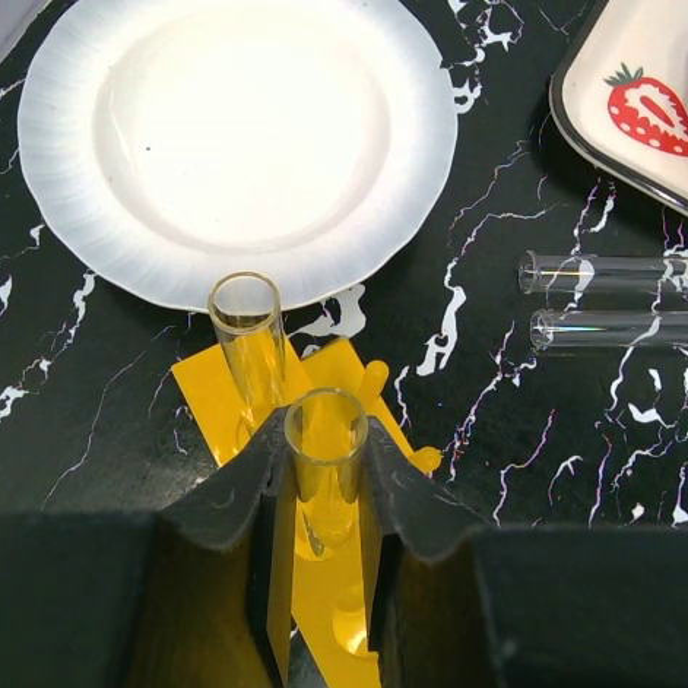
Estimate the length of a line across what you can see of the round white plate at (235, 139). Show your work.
True size ≈ 20.0 cm
Edges: (19, 156), (453, 156)
Size in the image = 453 - 19 = 434 px
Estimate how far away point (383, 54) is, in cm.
29.1
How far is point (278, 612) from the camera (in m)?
0.091
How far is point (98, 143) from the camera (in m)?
0.274
